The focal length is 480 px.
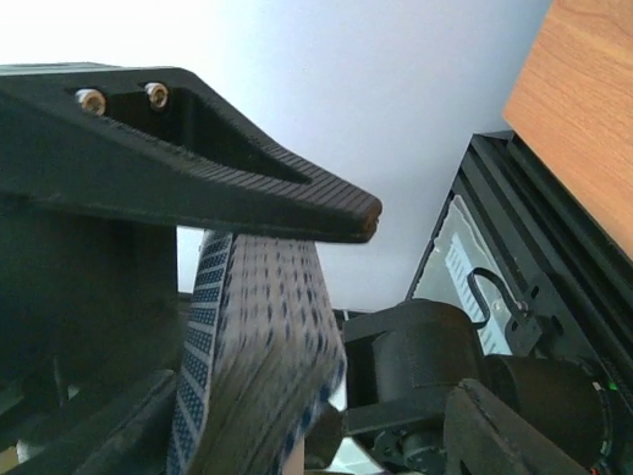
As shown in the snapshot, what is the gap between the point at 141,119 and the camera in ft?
0.369

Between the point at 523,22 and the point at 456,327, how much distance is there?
13.20 inches

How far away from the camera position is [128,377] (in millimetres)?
138

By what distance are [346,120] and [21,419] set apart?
0.426 m

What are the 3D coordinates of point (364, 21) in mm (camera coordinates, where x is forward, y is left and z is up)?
(443, -45, 202)

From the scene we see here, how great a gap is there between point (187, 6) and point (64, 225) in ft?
1.249

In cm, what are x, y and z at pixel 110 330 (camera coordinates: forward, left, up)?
(14.0, 6.0, -2.7)

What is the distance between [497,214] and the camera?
0.427 meters

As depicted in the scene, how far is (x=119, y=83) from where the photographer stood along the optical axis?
0.109m

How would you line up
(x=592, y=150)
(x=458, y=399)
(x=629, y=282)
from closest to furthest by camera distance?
(x=458, y=399) → (x=629, y=282) → (x=592, y=150)

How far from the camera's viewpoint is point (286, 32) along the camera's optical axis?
17.60 inches

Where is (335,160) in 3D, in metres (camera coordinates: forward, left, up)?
(0.531, -0.021, 0.085)

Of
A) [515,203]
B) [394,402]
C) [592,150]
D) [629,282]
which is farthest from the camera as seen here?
[515,203]

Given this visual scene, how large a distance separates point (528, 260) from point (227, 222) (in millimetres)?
334

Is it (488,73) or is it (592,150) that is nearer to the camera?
(592,150)

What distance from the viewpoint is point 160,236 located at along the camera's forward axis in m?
0.152

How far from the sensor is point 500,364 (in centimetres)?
26.7

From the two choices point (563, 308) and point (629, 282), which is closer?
point (629, 282)

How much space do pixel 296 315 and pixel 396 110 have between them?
18.15 inches

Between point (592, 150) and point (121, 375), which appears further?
point (592, 150)

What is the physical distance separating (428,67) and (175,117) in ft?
1.315

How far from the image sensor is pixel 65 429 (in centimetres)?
12.2

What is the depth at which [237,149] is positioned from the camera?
117 mm
